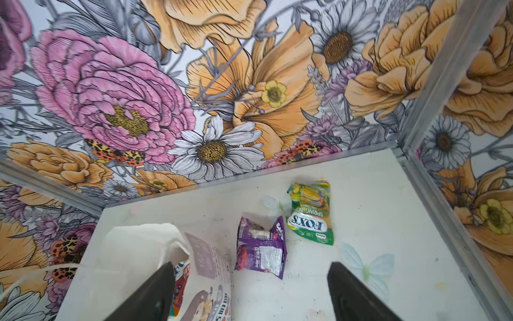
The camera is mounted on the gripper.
Would the green packet at pixel (309, 222) survive a crop that discards everything to the right of the gripper?
Answer: no
Viewing the camera frame through a mirror by mistake, on which side of the gripper would the green packet at pixel (309, 222) seem to be, right or left?
Answer: left
